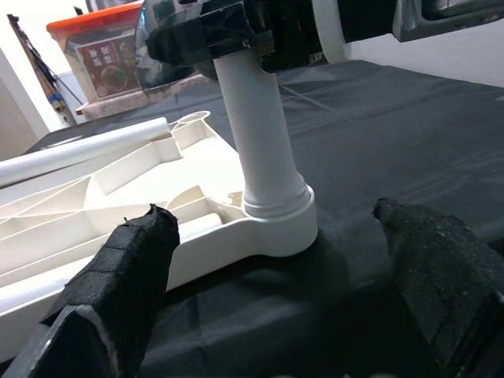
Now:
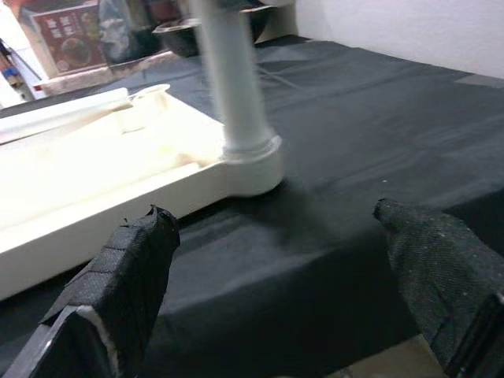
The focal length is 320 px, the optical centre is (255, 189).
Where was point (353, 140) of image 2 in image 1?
[389, 164]
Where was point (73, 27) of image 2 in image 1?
[112, 55]
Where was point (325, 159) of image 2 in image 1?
[360, 184]
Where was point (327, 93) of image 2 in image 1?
[359, 114]
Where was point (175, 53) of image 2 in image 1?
[206, 76]
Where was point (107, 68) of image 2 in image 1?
[142, 92]
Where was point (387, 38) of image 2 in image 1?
[420, 56]
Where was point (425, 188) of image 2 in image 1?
[470, 217]
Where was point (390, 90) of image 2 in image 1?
[425, 110]
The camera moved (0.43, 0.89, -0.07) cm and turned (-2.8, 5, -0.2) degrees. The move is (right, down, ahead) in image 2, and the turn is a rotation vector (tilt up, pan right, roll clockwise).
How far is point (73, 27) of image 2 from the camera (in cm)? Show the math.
Same point in image 1: (112, 55)
Lens distortion: small
Without the rotation = (112, 55) rotated by (2.8, -5, 0.2) degrees = (74, 29)
Shift in y = 29 - 27 = 2 px, too small to triangulate
Estimated depth ≈ 102.5 cm
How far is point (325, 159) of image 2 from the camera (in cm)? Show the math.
Same point in image 1: (360, 184)
Lens distortion: small
Without the rotation = (360, 184) rotated by (2.8, -5, 0.2) degrees = (330, 169)
Shift in y = 169 - 159 = 10 px
Pixels from centre = 169 - 189 = -20 px
Depth = (focal length * move down - pixels from centre * move ahead) / shift = (320 * 0.89 - (-20) * (-0.07)) / 10 = (284.8 - 1.4) / 10 = 283.4 / 10 = 28.3 cm
